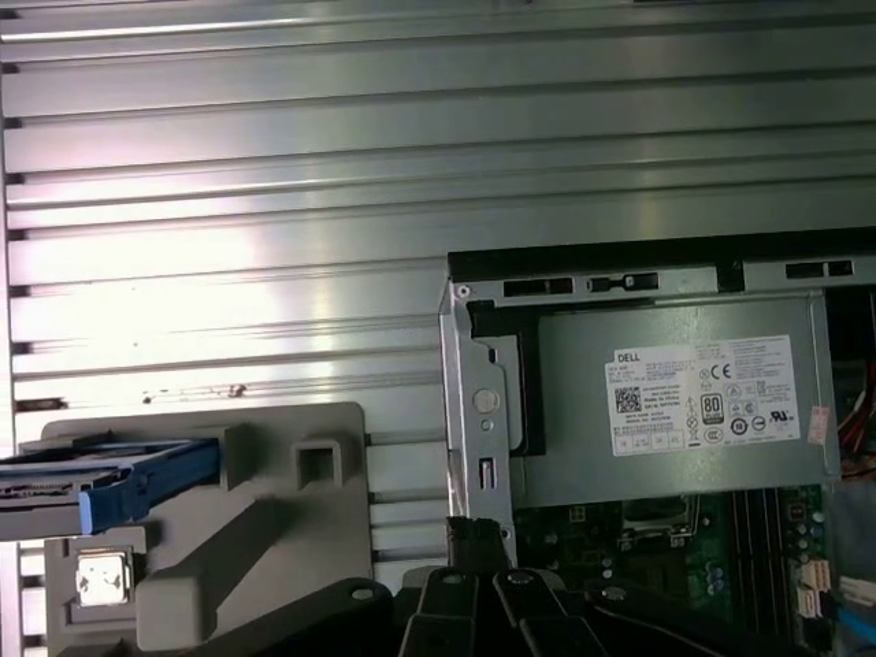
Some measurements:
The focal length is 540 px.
The real-world distance between the disk at (95,478) and the grey power supply at (657,409) is approximately 23.3 cm.
Taking its longest dimension, the grey power supply measures about 11.8 cm.
The grey power supply measures 7.5 cm across.
The estimated depth of the disk from the camera is 22.3 cm.
Of the two, the grey plastic fixture and the grey power supply, the one nearest the camera is the grey power supply.
